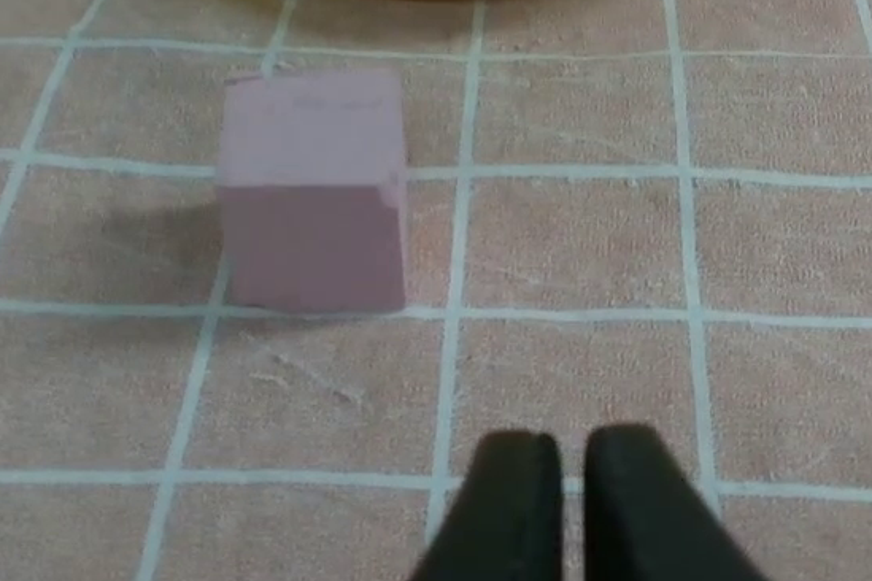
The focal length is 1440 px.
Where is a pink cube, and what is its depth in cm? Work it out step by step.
Location: (312, 159)
Edges: (311, 72), (311, 311)
Size in the image = 311 - 72 = 239 px
Actual size: about 4.7 cm
Distance from the camera = focal length * actual size / size in the image = 1440 * 4.7 / 239 = 28.3 cm
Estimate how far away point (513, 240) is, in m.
0.300
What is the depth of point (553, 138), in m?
0.322
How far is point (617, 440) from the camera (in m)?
0.109
